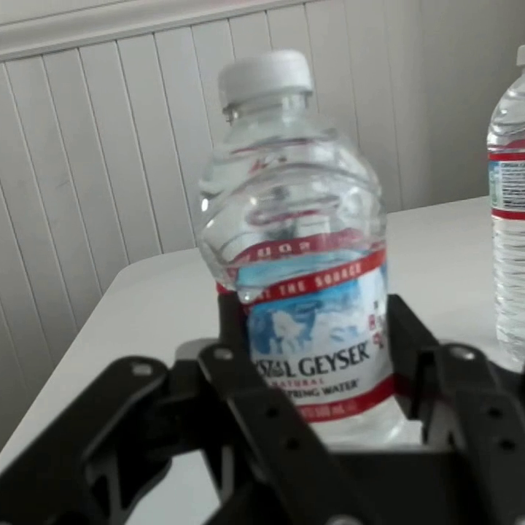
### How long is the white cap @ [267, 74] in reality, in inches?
1.1 inches

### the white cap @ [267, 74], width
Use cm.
1.2 centimeters

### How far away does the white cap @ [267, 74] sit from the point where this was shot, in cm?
16.0 centimeters

